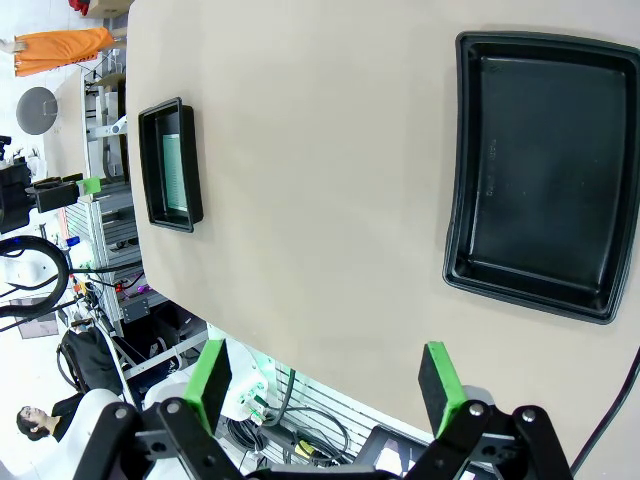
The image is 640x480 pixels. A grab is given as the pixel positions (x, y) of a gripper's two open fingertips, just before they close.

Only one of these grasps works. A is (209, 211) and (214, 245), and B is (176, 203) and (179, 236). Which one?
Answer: B

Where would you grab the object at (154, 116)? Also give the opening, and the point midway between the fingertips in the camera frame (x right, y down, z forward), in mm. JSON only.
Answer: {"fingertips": [[169, 92], [170, 125]], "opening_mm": 51, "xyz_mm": [-226, -210, 478]}

